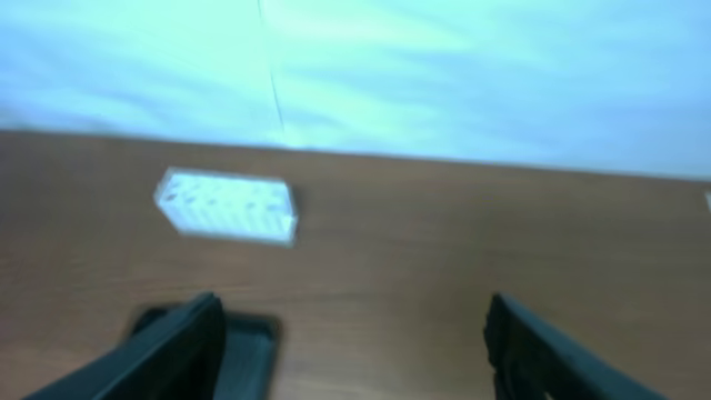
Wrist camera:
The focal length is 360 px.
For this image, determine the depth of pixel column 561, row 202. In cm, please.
59 cm
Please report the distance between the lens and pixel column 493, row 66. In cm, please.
48 cm
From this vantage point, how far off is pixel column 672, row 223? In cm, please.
57 cm
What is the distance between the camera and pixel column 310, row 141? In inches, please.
25 in
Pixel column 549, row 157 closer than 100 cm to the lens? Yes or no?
Yes
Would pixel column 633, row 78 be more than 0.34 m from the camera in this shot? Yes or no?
Yes
